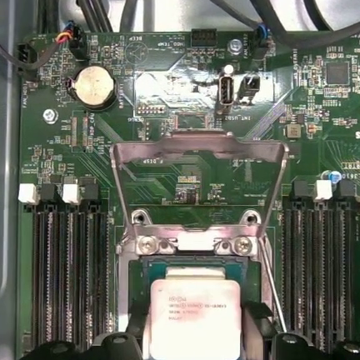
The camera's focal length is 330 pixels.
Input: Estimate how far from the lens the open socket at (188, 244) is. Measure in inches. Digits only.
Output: 6.3
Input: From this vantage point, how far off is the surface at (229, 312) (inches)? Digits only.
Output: 6.0
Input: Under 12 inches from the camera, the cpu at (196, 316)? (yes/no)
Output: yes
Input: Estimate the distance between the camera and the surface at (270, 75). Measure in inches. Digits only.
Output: 6.7
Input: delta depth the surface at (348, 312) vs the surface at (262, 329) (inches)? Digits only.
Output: 1.6
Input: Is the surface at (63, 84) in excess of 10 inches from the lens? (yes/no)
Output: no
